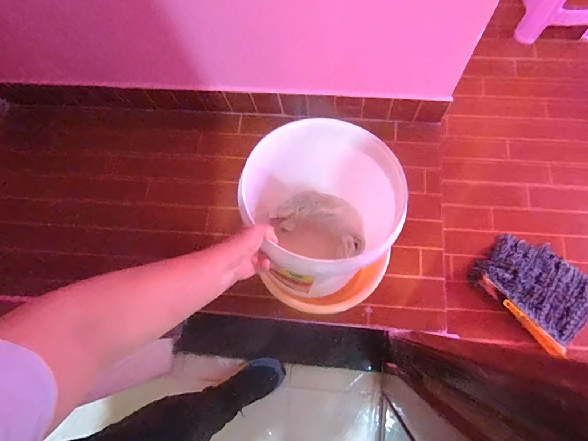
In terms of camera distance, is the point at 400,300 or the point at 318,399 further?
the point at 400,300

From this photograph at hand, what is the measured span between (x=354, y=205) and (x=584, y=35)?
134.1 centimetres

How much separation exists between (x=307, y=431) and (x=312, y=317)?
318mm

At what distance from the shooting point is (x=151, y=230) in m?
1.208

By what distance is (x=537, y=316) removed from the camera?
43.81 inches

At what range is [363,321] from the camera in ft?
3.476

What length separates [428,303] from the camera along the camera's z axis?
1087 millimetres

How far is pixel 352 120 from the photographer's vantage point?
3.974 ft

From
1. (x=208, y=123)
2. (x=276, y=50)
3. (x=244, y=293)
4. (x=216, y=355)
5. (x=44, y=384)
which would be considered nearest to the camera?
(x=44, y=384)

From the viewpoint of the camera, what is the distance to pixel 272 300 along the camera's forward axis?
3.428 ft

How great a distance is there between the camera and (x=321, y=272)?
52.5 centimetres

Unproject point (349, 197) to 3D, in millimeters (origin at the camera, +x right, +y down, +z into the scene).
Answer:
(137, -56, 810)

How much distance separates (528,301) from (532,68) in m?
0.960

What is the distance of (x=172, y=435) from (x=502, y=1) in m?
1.744

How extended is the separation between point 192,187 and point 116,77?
454 mm

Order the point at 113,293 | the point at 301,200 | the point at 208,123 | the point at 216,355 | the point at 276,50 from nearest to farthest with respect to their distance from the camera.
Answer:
the point at 113,293 → the point at 301,200 → the point at 216,355 → the point at 276,50 → the point at 208,123

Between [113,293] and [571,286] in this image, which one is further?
[571,286]

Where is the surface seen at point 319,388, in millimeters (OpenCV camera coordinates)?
(71, 453, 897)

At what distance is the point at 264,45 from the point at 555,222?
1242mm

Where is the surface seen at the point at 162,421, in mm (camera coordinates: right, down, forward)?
(-223, 344, 592)

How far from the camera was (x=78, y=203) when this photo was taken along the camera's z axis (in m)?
1.269

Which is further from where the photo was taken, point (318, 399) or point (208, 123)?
point (208, 123)

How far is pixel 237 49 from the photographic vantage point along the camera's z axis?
115.0cm
